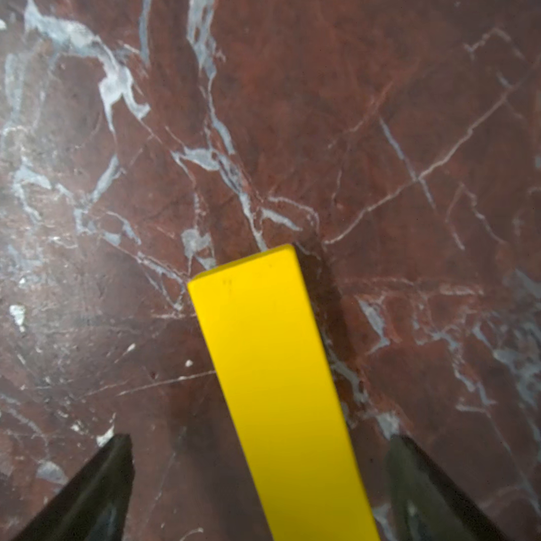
Robot, how far up or down in your own frame do you need to shift to line up with the yellow block at x=249, y=297? Give it in cm. Positive means down.
-3.8
Distance the end effector must still advance to come level with the yellow block at x=249, y=297? Give it in cm.
1.3
How far across, left or right, is the yellow block at x=249, y=297 from the jaws? Give it in cm. Use signs: + is left.
0.3
